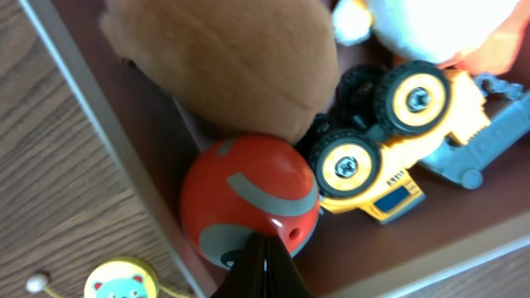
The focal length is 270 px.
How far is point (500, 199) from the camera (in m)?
0.13
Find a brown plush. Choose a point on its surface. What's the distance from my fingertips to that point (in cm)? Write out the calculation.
Where the fingertips would meet: pixel (263, 244), depth: about 9.5 cm
Brown plush: pixel (238, 55), depth: about 9.1 cm
Forward = object depth - fingertip depth = 9.1 - 9.5 = -0.4 cm
Right of the fingertips: about -0.8 cm
Down from the fingertips: about -6.6 cm
Total distance = sqrt(forward^2 + right^2 + down^2) = sqrt((-0.4)^2 + (-0.8)^2 + (-6.6)^2) = 6.7 cm
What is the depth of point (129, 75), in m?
0.12
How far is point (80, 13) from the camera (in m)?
0.10
